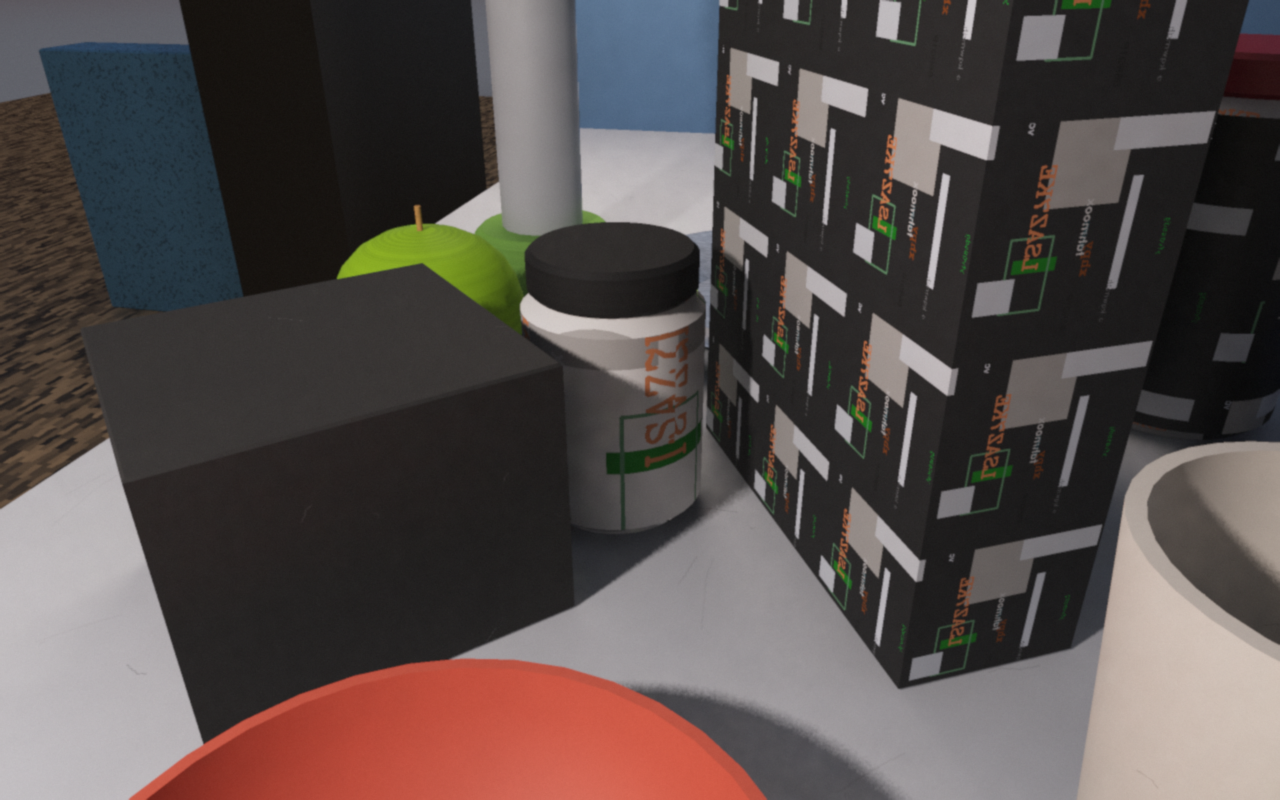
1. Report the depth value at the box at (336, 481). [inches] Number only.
8.7
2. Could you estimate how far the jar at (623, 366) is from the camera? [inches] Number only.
11.1
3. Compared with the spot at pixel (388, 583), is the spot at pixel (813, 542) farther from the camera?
yes
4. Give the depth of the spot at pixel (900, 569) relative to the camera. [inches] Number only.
9.5
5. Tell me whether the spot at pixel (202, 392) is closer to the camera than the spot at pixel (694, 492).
yes
